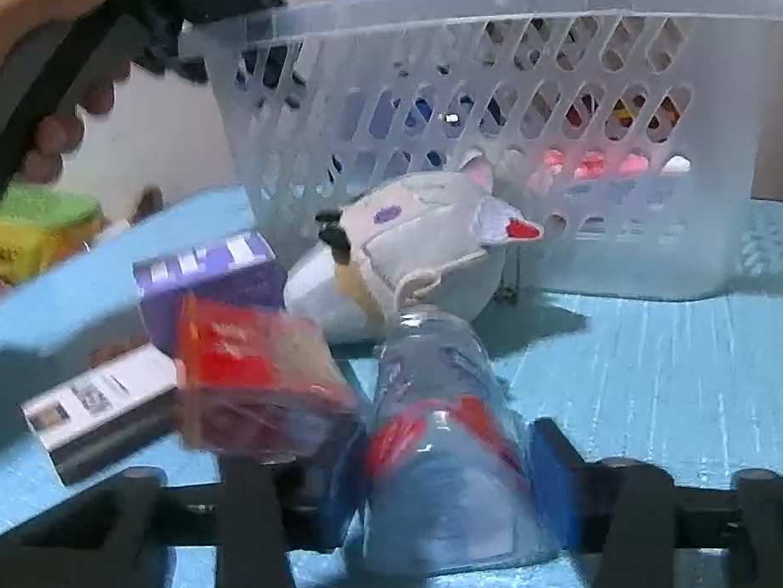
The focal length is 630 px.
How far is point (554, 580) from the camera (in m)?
0.120
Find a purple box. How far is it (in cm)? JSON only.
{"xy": [236, 271], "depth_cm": 22.1}
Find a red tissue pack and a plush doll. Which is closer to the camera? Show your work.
Red tissue pack: at (265, 389), depth: about 15.6 cm
Plush doll: at (433, 236), depth: about 21.0 cm
Depths: 15.6 < 21.0
Closer: red tissue pack
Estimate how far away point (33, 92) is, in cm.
19.2
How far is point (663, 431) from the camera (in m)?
0.177
